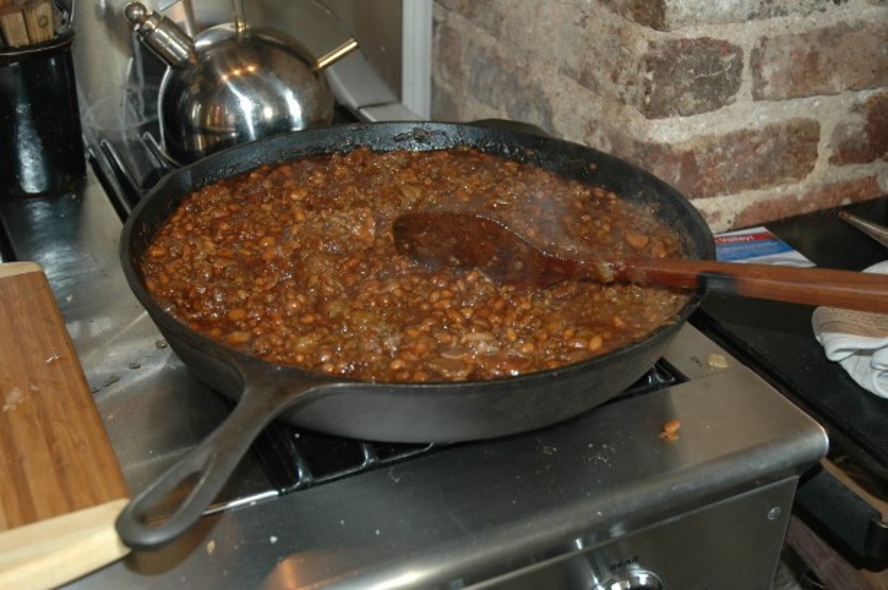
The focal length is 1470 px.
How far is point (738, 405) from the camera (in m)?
1.065
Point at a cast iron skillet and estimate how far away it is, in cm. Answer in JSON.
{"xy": [369, 396], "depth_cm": 90.1}
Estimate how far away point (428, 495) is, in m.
0.969
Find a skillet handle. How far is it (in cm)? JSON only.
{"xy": [206, 467], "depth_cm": 83.9}
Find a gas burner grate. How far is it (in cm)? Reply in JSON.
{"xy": [356, 456], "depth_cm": 100.9}
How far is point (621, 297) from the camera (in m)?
1.080
